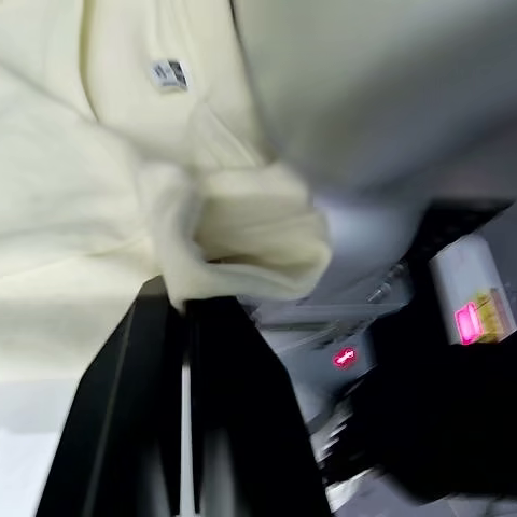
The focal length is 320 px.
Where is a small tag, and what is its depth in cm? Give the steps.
Pixel: (165, 69)
Edge pixels: (152, 75), (184, 75)
Apparent size = 184 − 152 = 32 px
Physical size ≈ 1.5 cm
Distance from the camera = focal length × physical size / apparent size = 320 × 1.5 / 32 = 15.0 cm
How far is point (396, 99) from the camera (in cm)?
11.9
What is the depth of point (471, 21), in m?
0.096
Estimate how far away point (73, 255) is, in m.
0.108
